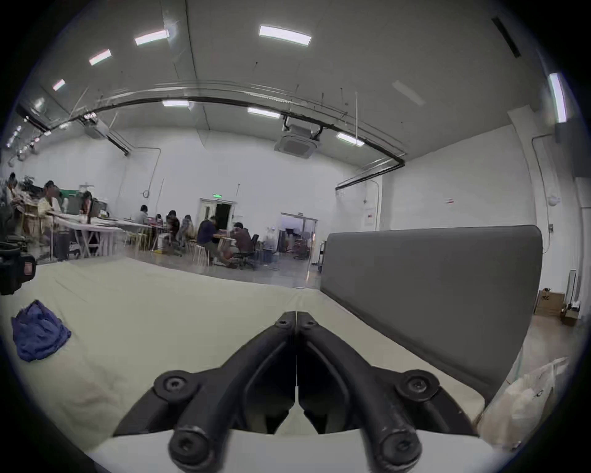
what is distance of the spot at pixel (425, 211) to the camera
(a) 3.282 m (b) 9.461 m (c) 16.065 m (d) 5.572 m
d
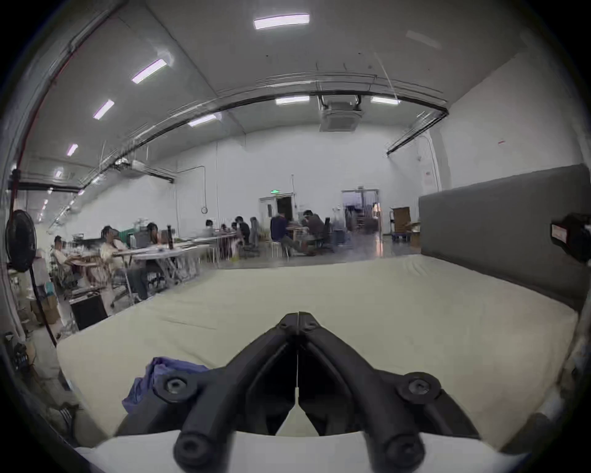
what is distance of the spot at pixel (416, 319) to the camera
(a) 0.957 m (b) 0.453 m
b
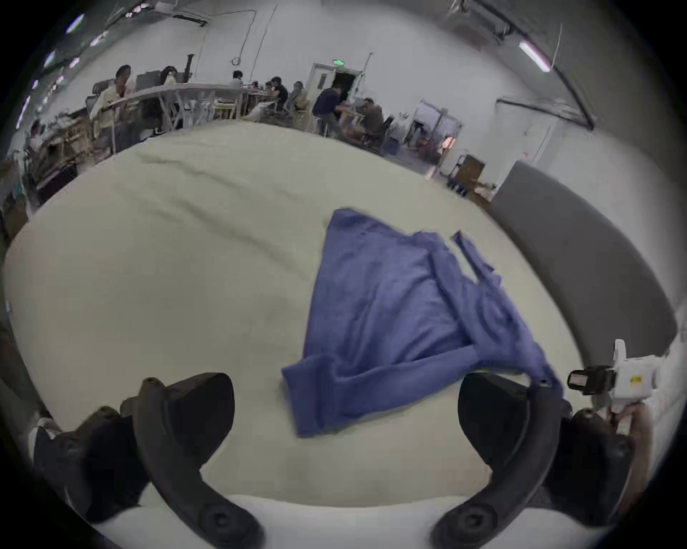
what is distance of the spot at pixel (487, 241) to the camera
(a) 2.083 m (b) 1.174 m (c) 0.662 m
c
